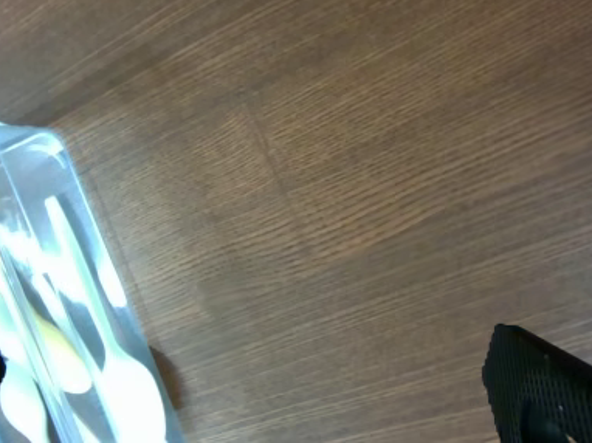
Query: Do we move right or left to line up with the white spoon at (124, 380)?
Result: In the photo, the white spoon at (124, 380) is found to the left of the gripper.
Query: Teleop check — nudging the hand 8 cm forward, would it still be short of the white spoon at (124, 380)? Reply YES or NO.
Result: YES
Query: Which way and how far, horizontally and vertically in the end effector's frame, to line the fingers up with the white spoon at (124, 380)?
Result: To center the white spoon at (124, 380) on the tool axis, the gripper moves 7.1 cm left and 17.2 cm down.
